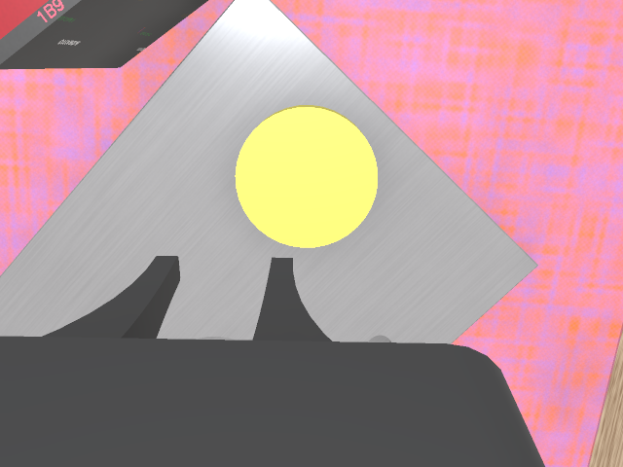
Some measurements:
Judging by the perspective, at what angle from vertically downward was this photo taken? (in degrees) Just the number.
16
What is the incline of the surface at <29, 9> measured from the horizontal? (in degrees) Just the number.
0
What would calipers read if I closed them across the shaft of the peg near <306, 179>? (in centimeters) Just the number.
5.1
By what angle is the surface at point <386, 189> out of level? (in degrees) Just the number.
0
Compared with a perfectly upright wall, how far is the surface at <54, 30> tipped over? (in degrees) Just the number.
0
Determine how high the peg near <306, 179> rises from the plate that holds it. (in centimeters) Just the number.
1.2
